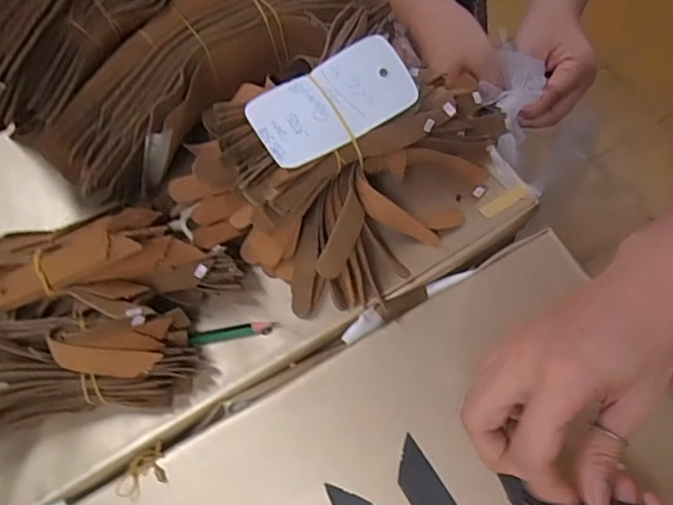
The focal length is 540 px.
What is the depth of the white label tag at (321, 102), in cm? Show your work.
Endpoints: (262, 143), (405, 64)
Real size ≈ 10.3 cm
Size in pixels = √((405 − 262)² + (143 − 64)²) = 163 px
Distance from the camera = focal length × real size / size in pixels = 540 × 10.3 / 163 = 34.1 cm
